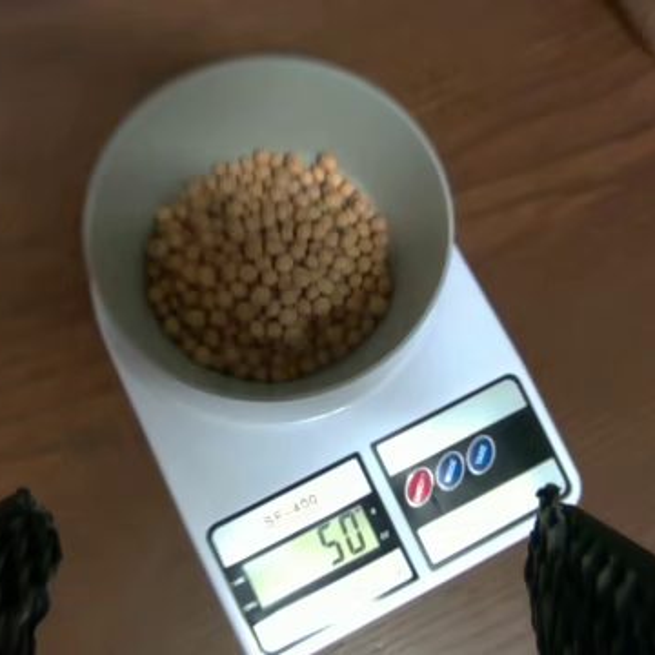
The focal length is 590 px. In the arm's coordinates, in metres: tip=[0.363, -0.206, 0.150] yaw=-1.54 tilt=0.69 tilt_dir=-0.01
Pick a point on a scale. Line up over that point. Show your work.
Scale: at (484, 355)
Spot straight below the gripper: (285, 497)
Gap right in the picture: about 0.083 m
Gap up in the picture: about 0.057 m
Picture right, in the arm's axes = (cos(yaw), sin(yaw)) = (cos(-1.54), sin(-1.54)) = (0.031, -1.000)
Picture up, in the arm's axes = (-sin(yaw), cos(yaw)) = (1.000, 0.031)
Move = gap right * picture right + gap up * picture up = 0.083 * (0.031, -1.000) + 0.057 * (1.000, 0.031) = (0.060, -0.081) m
Target = tip + move = (0.363, -0.206) + (0.060, -0.081) = (0.423, -0.287) m
Length of the move = sqrt(0.060^2 + (-0.081)^2) = 0.101 m
Lined up to begin with (within 0.02 m)? 0.101 >= 0.02, so no
